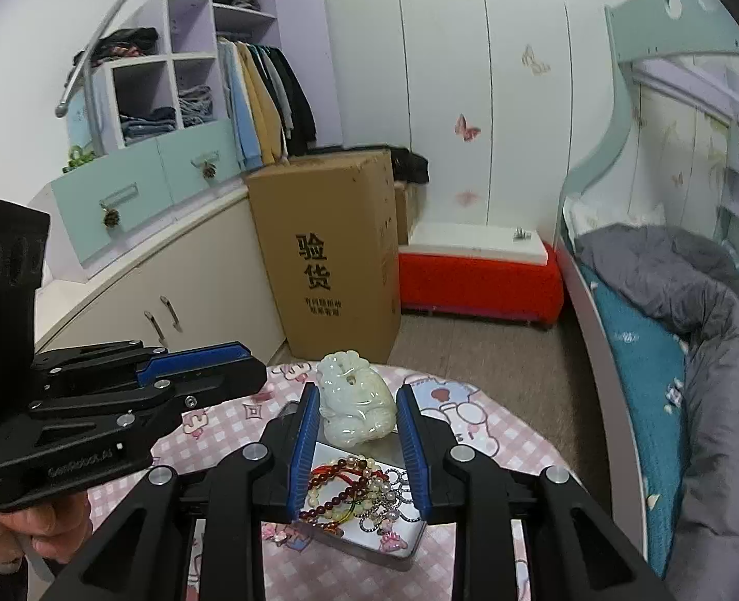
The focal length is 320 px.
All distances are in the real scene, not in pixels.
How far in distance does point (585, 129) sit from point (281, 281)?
5.059 feet

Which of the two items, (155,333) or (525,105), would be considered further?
(525,105)

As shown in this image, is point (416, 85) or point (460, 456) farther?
point (416, 85)

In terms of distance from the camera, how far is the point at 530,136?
1.211 meters

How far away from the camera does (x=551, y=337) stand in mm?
1346

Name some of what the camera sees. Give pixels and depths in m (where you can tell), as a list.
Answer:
- pale green jade carving [355,409]: 0.115 m
- pink checked tablecloth [337,598]
- open metal box [373,541]: 0.201 m

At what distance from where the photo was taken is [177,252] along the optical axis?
78.4 centimetres

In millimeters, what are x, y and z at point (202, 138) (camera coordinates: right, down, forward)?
(-564, -565, 887)

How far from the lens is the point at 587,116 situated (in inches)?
40.84

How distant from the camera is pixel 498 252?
129.0cm

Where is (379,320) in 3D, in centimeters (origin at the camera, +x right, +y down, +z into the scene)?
(3.5, 7.3, 117.7)

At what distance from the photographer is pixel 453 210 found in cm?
154.7

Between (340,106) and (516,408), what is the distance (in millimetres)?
1565

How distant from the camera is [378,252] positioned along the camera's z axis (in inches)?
41.22

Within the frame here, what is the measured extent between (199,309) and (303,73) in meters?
1.192

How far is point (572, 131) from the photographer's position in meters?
1.112

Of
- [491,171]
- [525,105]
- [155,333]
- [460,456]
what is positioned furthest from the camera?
[491,171]

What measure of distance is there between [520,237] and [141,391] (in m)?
1.550
